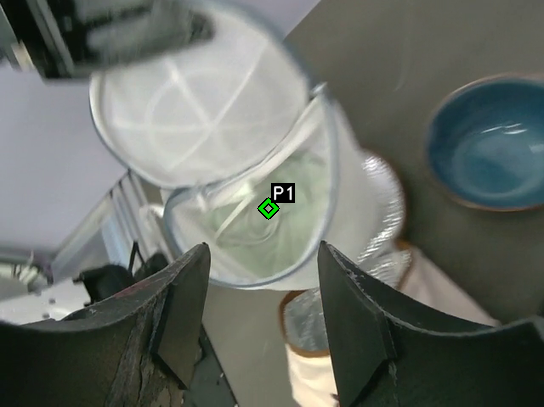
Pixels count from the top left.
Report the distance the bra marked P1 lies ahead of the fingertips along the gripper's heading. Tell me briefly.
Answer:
The bra marked P1 is 13.7 centimetres ahead.
